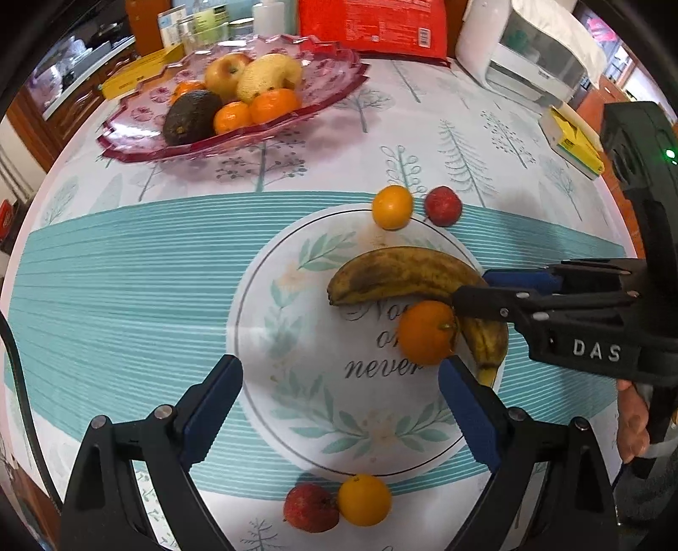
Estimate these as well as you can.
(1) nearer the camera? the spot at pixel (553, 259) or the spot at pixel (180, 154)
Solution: the spot at pixel (180, 154)
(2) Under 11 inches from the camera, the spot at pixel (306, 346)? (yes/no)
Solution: yes
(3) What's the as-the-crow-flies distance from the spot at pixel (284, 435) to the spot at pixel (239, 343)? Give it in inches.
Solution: 2.6 inches
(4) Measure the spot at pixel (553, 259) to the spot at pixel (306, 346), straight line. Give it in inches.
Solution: 10.5 inches
